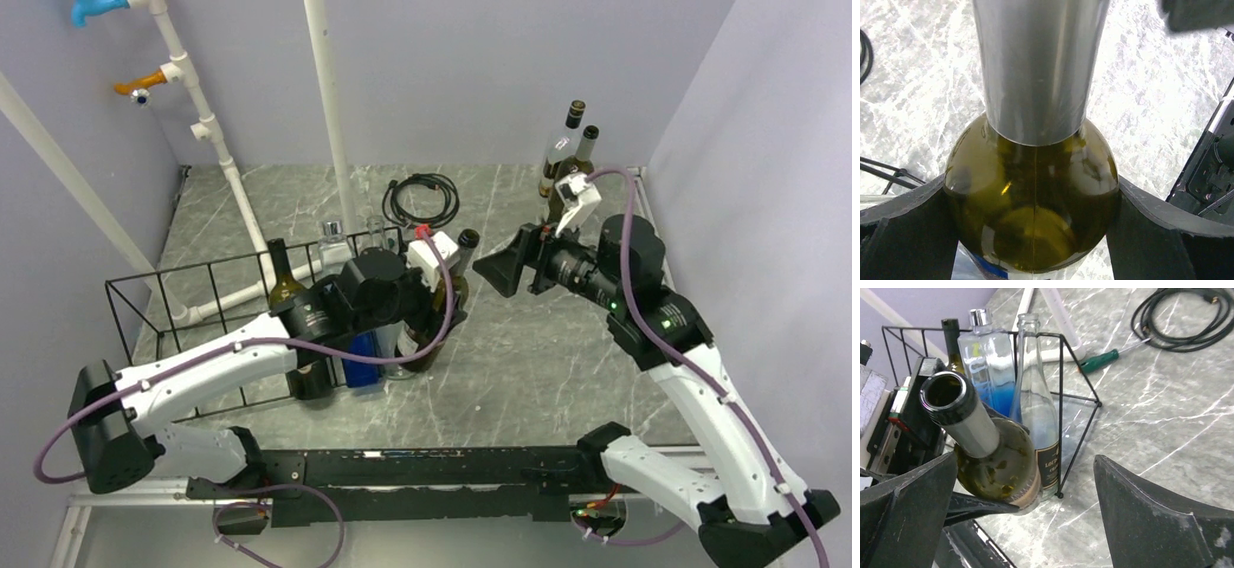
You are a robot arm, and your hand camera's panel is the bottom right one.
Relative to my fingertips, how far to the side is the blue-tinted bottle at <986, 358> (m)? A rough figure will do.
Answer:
Left 0.07 metres
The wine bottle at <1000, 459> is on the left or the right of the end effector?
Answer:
Left
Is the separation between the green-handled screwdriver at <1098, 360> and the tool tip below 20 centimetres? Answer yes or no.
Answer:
No
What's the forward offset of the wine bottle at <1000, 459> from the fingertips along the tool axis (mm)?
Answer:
Approximately 25 millimetres
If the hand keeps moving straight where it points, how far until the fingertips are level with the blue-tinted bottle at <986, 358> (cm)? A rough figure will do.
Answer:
Approximately 25 centimetres
